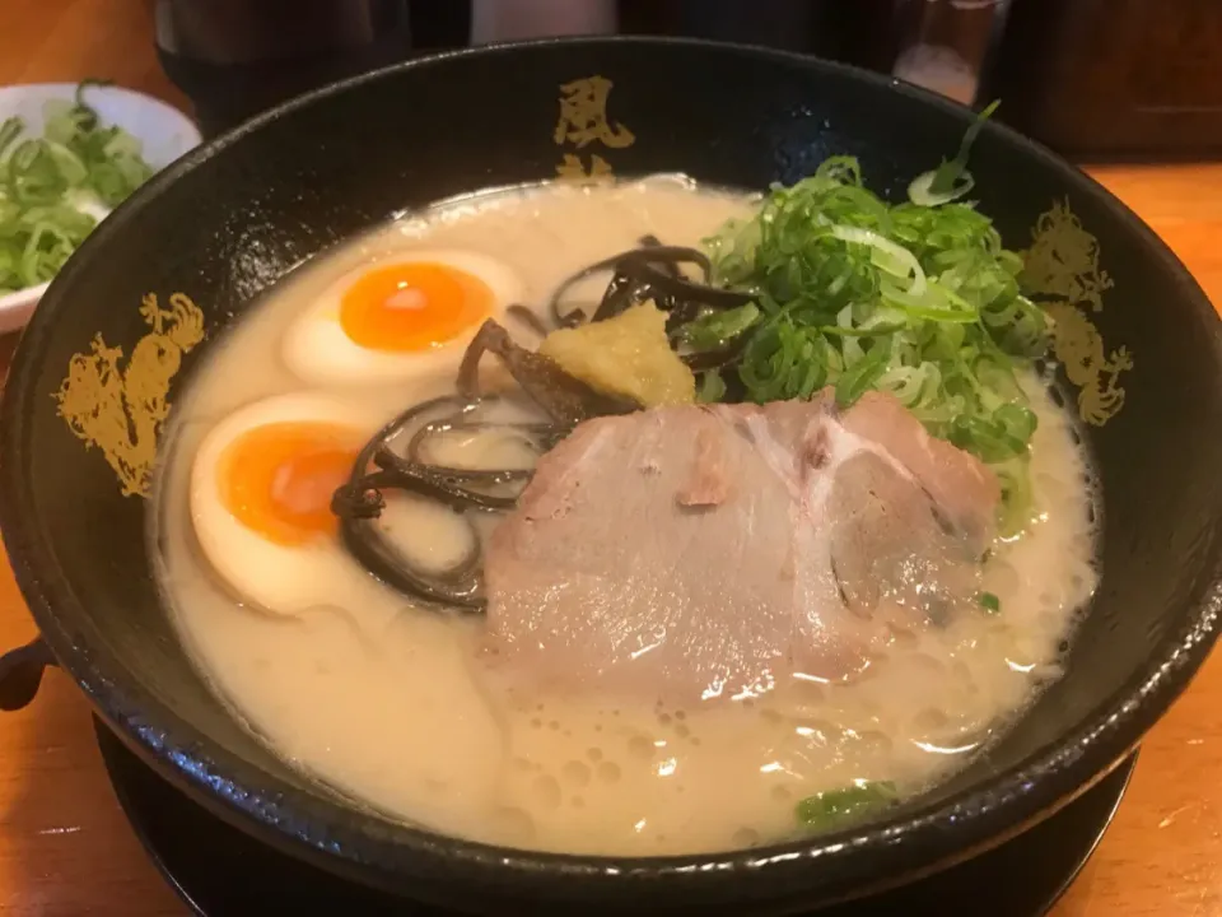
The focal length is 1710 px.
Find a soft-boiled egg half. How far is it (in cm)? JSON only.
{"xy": [399, 317], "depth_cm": 35.7}
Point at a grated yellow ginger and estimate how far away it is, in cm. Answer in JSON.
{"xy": [625, 357], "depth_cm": 32.3}
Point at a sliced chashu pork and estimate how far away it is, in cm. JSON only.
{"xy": [733, 549], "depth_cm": 29.2}
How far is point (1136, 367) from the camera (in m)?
0.318
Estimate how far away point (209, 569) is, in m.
0.307
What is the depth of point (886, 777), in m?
0.280
